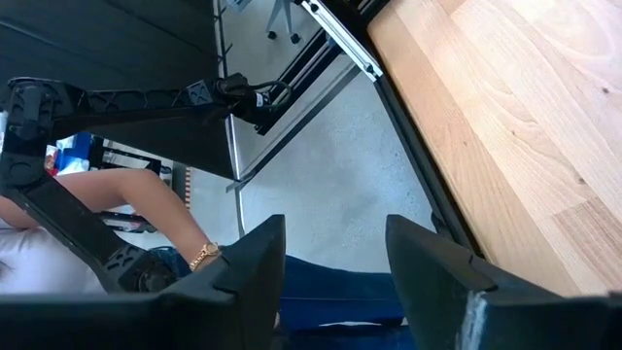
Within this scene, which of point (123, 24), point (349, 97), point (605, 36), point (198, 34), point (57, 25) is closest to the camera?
point (605, 36)

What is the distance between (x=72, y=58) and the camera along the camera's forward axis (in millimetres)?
2162

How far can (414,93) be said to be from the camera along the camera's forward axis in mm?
399

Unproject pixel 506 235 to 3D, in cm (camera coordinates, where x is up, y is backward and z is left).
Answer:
(-5.7, -28.5, -18.0)

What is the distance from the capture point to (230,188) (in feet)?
8.852

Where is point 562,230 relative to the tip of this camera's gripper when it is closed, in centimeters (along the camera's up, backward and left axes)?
(-2.8, -14.6, -19.6)

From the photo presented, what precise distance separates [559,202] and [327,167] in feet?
5.001

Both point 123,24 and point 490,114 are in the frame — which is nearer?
point 490,114

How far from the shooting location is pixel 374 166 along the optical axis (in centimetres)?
151.1

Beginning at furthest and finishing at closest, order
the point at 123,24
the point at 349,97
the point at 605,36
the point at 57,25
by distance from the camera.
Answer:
the point at 123,24, the point at 57,25, the point at 349,97, the point at 605,36

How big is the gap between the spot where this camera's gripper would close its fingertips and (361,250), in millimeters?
1415

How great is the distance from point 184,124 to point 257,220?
952mm

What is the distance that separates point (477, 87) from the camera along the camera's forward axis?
0.337 m

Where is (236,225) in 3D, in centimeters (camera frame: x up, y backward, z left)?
(-40.4, -246.8, 56.2)

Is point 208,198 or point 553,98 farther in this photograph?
point 208,198

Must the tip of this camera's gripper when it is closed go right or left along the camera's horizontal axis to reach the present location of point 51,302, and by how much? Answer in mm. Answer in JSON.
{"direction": "left", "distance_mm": 38}

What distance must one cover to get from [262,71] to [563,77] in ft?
7.938

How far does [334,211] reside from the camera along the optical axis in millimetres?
1654

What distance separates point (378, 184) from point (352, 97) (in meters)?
0.556

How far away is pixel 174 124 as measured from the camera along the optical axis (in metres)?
2.382

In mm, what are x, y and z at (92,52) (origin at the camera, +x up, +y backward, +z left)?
(881, -2296, 1582)

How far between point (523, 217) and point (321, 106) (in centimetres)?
173.7

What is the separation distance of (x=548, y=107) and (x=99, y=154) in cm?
379.1

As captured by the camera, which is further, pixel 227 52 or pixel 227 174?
pixel 227 52

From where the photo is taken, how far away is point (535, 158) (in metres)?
0.281

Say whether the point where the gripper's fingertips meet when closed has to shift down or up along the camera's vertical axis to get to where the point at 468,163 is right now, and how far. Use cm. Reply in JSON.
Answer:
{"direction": "up", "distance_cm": 2.8}

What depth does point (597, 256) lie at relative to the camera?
0.236 meters
